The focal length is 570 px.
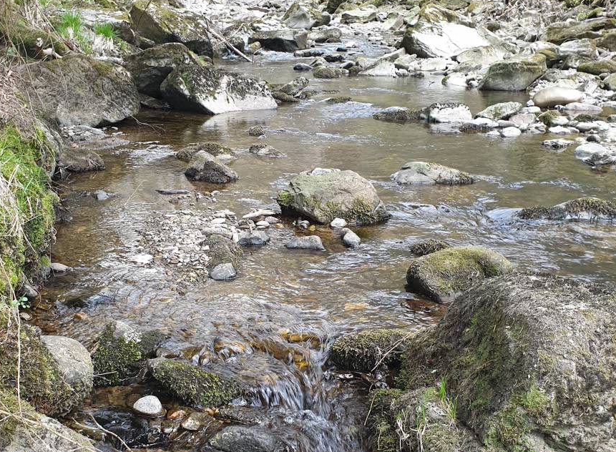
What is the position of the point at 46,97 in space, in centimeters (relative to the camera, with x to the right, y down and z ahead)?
(-425, -209, 928)

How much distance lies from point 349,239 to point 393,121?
6.57 meters

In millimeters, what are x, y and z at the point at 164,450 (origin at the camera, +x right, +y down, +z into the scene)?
(-726, 1137, 2906)

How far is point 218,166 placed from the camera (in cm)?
782

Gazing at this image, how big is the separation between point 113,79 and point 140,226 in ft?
17.9

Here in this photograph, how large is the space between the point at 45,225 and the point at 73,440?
2474mm

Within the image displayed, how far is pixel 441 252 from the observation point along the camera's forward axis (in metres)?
5.00

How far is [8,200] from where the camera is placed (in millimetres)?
3449

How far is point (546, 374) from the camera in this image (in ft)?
7.75

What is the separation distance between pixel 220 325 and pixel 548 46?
17139mm

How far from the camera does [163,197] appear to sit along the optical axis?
23.1 ft

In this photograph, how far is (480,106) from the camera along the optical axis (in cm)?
1318

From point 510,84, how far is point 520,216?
9.77 m

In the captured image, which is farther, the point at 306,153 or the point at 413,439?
the point at 306,153

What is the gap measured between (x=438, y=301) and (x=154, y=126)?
791cm

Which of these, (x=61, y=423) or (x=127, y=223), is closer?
(x=61, y=423)

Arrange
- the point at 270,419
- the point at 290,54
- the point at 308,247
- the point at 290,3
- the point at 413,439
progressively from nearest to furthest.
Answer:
the point at 413,439, the point at 270,419, the point at 308,247, the point at 290,54, the point at 290,3

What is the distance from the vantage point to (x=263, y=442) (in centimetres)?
294

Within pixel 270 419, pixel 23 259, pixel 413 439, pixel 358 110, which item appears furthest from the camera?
pixel 358 110

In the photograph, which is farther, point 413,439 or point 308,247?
point 308,247

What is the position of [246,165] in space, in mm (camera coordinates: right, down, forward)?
(-927, -910, 8604)

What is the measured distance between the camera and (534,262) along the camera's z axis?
17.9 ft

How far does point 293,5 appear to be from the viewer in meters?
29.8
